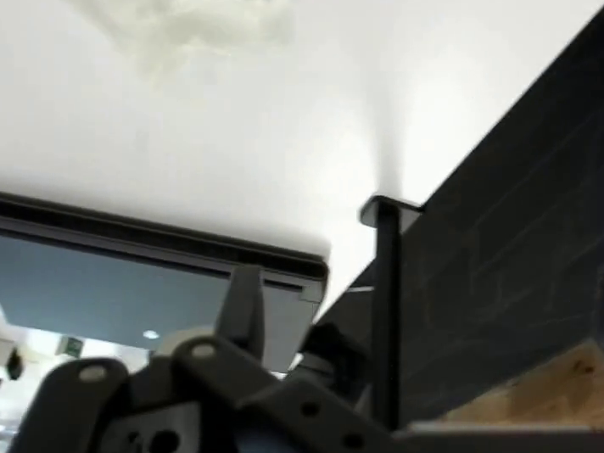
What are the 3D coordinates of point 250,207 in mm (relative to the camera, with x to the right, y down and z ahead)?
(-54, -21, 662)

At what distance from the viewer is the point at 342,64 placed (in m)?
0.481

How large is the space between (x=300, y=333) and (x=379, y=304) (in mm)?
284

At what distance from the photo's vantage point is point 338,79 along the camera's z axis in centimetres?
49.6

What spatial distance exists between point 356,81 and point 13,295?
56.2cm

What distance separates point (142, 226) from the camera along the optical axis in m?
0.706

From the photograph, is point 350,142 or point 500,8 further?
point 350,142

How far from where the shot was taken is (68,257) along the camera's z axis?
715 mm

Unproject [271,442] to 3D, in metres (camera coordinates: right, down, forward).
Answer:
(-0.004, 0.031, 0.089)

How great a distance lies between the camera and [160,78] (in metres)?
0.510

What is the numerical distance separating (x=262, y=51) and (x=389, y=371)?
28.3cm

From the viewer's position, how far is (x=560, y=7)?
42.0 cm

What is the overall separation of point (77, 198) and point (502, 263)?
5.471ft

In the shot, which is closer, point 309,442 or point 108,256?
point 309,442

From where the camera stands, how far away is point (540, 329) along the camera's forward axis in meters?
2.439

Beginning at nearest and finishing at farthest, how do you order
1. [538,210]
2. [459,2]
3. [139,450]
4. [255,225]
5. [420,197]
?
[139,450] < [459,2] < [420,197] < [255,225] < [538,210]

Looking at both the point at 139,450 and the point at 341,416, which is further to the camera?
the point at 139,450

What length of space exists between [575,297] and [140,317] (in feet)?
5.940

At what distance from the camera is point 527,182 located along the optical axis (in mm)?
1706

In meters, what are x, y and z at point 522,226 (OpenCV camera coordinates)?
(0.672, 0.001, 1.879)

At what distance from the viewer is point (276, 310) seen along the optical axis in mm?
779

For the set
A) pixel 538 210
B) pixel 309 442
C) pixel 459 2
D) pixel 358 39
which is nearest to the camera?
pixel 309 442

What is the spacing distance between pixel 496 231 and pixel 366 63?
1.539m
